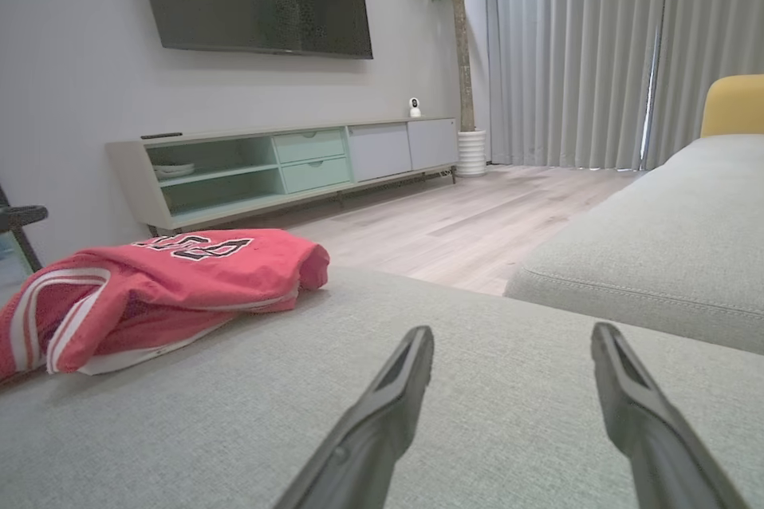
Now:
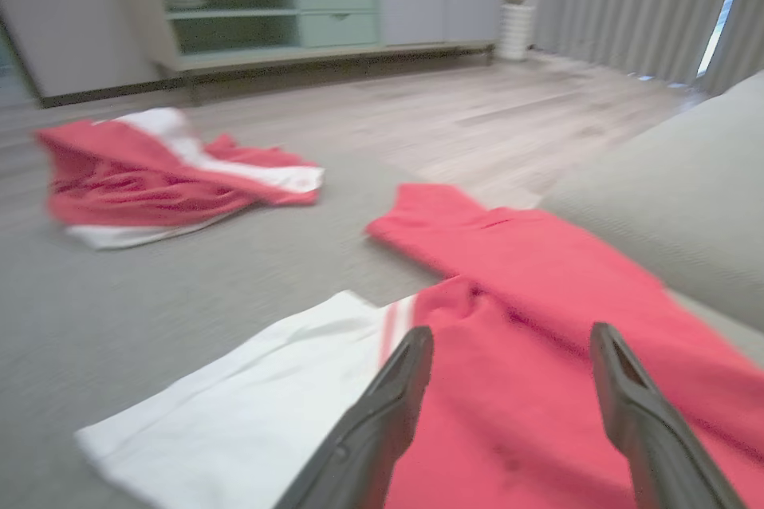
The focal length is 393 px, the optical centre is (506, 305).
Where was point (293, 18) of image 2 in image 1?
[274, 171]
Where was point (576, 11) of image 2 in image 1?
[522, 127]
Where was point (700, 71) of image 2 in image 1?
[641, 155]
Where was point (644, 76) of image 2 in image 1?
[593, 167]
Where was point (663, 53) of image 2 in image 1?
[604, 146]
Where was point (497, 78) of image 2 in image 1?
[462, 192]
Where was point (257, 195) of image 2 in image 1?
[241, 307]
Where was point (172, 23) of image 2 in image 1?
[165, 190]
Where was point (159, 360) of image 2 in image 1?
[145, 460]
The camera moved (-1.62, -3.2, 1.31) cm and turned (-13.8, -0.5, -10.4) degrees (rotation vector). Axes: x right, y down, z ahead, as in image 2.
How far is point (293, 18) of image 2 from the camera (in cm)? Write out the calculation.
Match in image 1: (274, 171)
Lens distortion: too large to triangulate
Estimated depth ≈ 172.9 cm
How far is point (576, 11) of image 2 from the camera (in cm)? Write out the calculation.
Match in image 1: (522, 127)
Lens distortion: small
Corrected for the turn = (522, 127) rotated by (13.8, 0.5, 10.4) degrees = (575, 4)
Shift in y = 4 - 11 = -7 px, too small to triangulate
Estimated depth ≈ 329.9 cm
